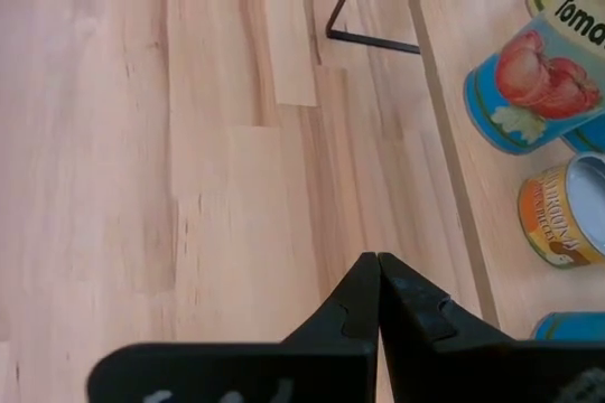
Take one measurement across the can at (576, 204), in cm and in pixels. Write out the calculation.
True size ≈ 5.5 cm
Edge pixels: (558, 167), (603, 261)
Apparent size = √((603 - 558)² + (261 - 167)²) = 104 px
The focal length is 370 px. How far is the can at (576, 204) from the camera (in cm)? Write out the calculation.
Depth = focal length × true size / apparent size = 370 × 5.5 / 104 = 19.6 cm
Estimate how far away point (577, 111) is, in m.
0.19
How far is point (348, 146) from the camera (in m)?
0.37
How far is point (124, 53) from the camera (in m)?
0.30
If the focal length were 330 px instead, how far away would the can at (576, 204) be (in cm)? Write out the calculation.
Depth = focal length × true size / apparent size = 330 × 5.5 / 104 = 17.5 cm
